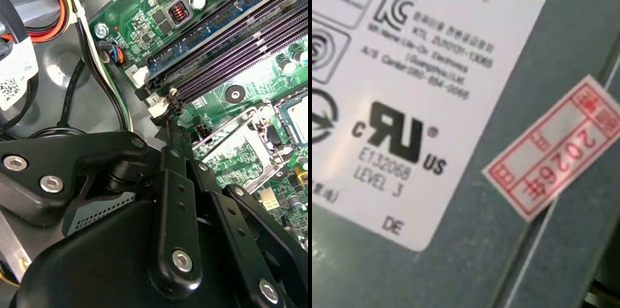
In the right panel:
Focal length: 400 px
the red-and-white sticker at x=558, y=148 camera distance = 0.041 m
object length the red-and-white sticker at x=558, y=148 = 0.015 m
